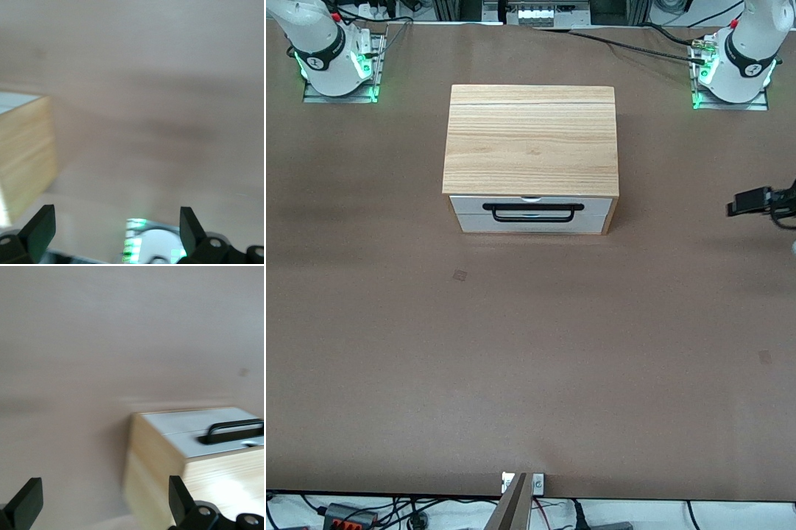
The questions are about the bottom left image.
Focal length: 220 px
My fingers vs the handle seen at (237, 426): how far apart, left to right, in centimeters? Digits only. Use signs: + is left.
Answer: -24.3
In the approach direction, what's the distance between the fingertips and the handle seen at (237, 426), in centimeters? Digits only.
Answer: 26.1
